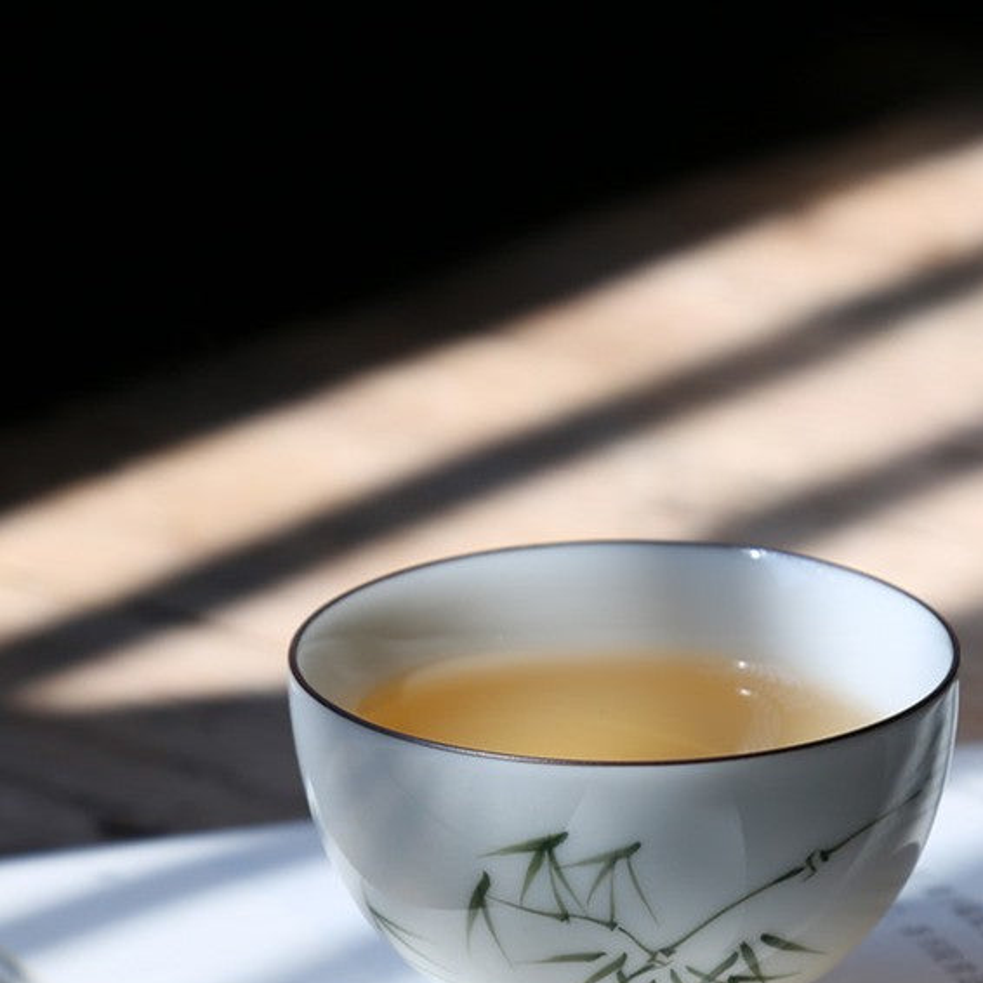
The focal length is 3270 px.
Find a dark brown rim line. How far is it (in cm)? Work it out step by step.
Location: (622, 763)
Endpoints: (289, 659), (956, 653)
Size in pixels = √((956 − 289)² + (659 − 653)²) = 667 px
Physical size ≈ 7.4 cm
Depth = focal length × physical size ÷ size in pixels = 3270 × 7.4 ÷ 667 = 36.3 cm
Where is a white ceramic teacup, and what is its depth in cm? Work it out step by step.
Location: (629, 850)
Endpoints: (316, 818), (942, 782)
Size in pixels = √((942 − 316)² + (818 − 782)²) = 627 px
Physical size ≈ 6.8 cm
Depth = focal length × physical size ÷ size in pixels = 3270 × 6.8 ÷ 627 = 35.5 cm
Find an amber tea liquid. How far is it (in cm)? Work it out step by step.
Location: (608, 705)
Endpoints: (358, 702), (869, 712)
Size in pixels = √((869 − 358)² + (712 − 702)²) = 511 px
Physical size ≈ 6.1 cm
Depth = focal length × physical size ÷ size in pixels = 3270 × 6.1 ÷ 511 = 39.0 cm
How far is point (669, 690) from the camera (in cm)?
39.3
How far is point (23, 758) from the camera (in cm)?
51.5
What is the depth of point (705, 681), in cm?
39.4
